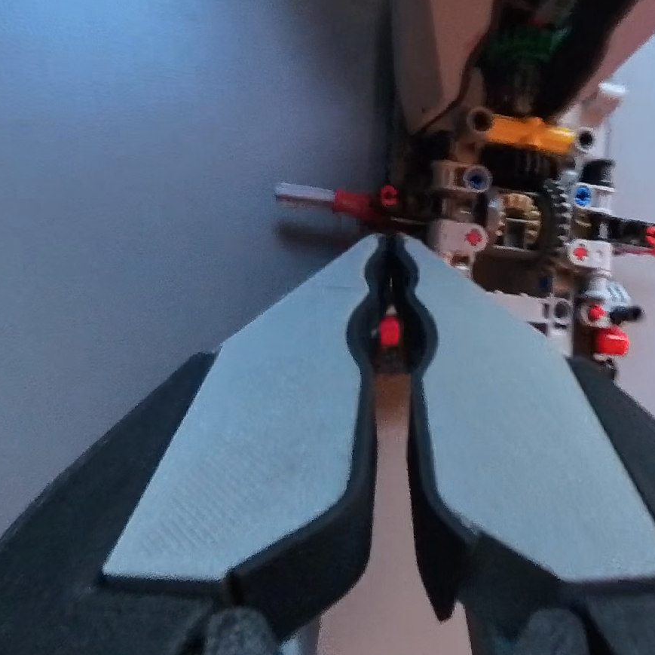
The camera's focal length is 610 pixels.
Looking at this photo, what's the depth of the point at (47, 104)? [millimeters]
157 mm
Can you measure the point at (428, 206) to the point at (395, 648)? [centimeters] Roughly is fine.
12 cm
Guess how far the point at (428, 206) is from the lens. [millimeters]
159 mm
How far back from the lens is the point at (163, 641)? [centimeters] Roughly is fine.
6 cm
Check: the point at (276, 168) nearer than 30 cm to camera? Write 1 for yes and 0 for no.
1
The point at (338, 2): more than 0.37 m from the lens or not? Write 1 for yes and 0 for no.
0
